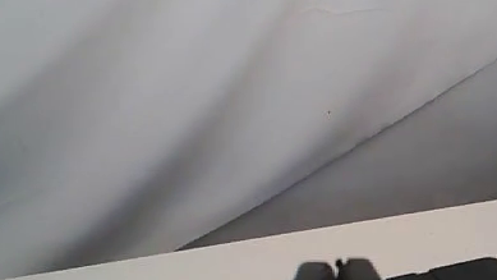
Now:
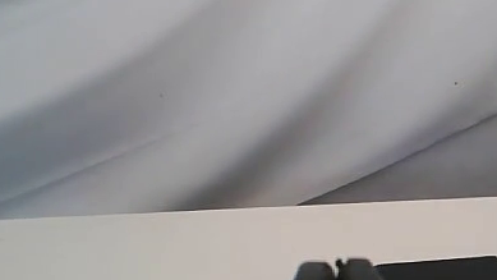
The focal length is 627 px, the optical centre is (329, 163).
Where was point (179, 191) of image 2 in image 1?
[54, 247]
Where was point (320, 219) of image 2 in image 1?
[203, 262]
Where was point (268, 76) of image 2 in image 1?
[141, 119]
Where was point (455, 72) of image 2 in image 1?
[327, 101]
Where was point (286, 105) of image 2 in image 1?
[162, 147]
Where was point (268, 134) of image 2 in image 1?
[146, 178]
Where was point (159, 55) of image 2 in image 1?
[18, 108]
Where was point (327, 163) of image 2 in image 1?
[211, 200]
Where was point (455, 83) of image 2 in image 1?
[329, 112]
